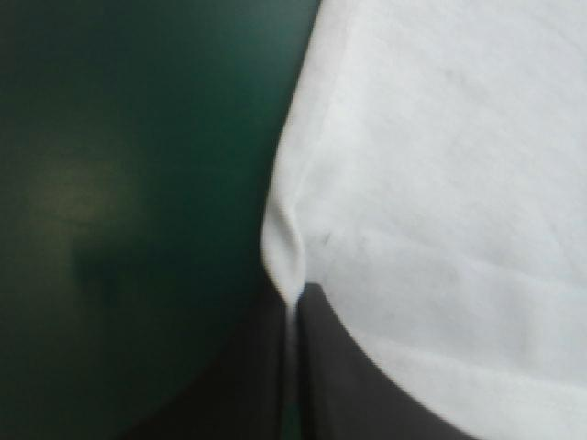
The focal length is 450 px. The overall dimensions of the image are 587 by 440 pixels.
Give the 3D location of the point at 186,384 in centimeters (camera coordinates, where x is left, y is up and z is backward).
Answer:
(2.7, -5.0, -12.2)

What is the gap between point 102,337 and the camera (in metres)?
0.115

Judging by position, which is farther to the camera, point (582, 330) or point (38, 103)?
point (582, 330)

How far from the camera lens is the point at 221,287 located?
4.52 inches

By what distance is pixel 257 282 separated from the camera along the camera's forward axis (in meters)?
0.115

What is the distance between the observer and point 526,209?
4.99 inches

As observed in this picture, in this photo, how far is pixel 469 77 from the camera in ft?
0.381

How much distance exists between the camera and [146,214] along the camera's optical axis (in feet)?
0.353

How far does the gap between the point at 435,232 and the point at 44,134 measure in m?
0.099

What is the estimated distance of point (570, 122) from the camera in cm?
12.1

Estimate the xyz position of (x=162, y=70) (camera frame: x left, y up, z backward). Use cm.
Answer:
(2.8, 2.8, -9.9)

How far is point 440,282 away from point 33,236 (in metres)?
0.105

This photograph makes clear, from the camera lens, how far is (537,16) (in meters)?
0.113

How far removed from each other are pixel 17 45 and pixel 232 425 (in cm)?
8.7

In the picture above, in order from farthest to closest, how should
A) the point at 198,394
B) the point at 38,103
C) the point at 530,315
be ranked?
the point at 530,315
the point at 38,103
the point at 198,394

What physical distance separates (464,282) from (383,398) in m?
0.069

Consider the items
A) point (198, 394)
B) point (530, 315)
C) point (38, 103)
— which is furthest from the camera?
point (530, 315)

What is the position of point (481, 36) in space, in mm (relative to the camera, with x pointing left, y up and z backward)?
(-47, 40, -113)

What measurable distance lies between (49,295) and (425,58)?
10.9 centimetres

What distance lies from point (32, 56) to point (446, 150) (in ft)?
0.328

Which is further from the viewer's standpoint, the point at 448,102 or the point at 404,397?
the point at 448,102

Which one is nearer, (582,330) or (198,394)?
(198,394)

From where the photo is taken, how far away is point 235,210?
0.360ft
